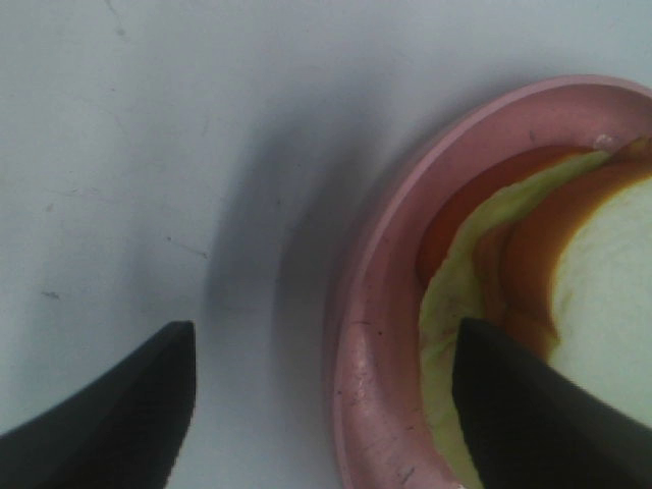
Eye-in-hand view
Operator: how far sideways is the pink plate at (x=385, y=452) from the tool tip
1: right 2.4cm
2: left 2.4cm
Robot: 1
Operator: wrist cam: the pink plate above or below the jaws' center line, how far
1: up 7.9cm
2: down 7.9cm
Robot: 2
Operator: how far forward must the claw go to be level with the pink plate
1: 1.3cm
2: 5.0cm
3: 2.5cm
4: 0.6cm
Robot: 2
